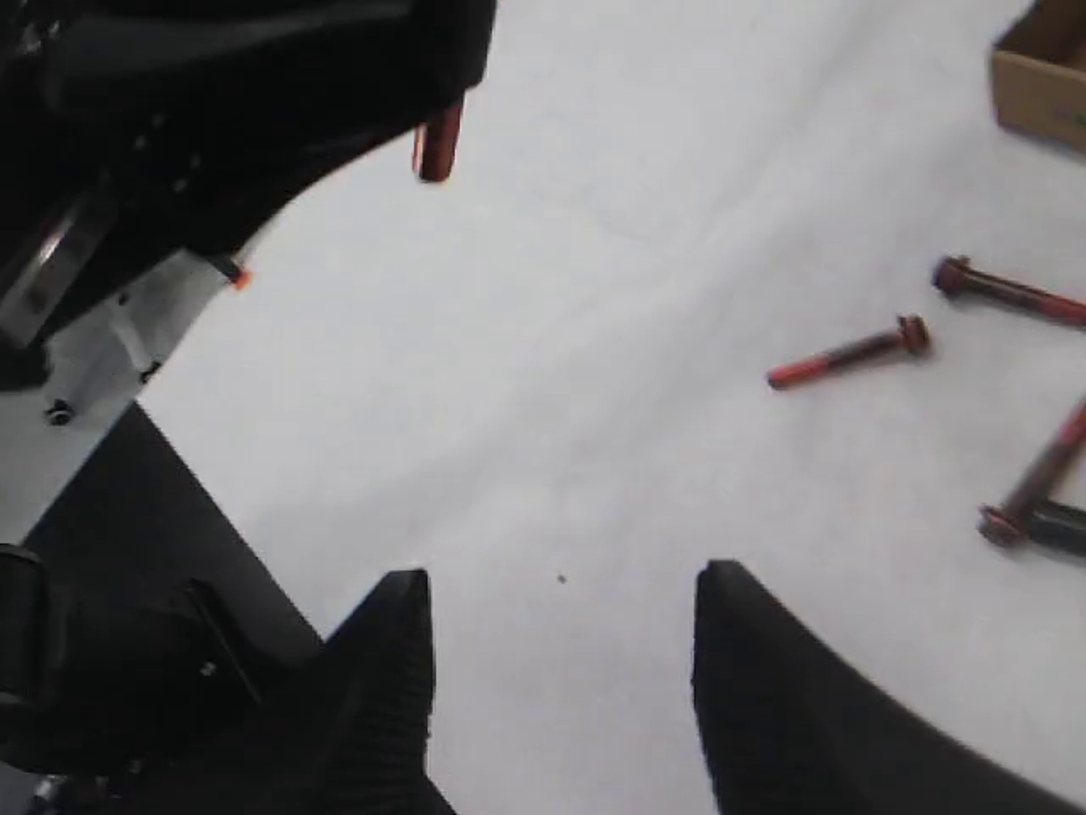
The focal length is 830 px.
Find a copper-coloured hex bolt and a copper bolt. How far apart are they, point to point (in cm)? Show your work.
Copper-coloured hex bolt: at (956, 279), depth ≈ 38.1 cm
Copper bolt: at (910, 338), depth ≈ 38.1 cm
Difference across the image ≈ 3.4 cm
Depth difference = 38.1 − 38.1 = 0.0 cm
Straight-line distance = √(difference across the image² + depth difference²) = √(3.4² + 0.0²) = 3.4 cm
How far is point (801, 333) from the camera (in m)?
0.423
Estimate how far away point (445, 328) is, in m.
0.562
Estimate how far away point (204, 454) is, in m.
0.643
